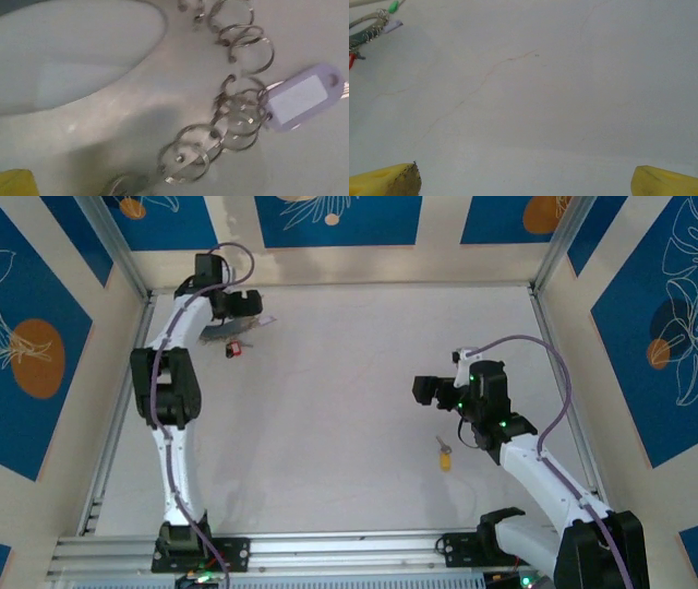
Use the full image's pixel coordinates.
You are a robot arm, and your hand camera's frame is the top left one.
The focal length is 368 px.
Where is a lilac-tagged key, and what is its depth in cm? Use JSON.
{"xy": [304, 96], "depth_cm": 18.9}
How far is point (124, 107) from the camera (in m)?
0.17
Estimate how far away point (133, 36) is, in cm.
18.1
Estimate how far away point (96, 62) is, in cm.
17.6
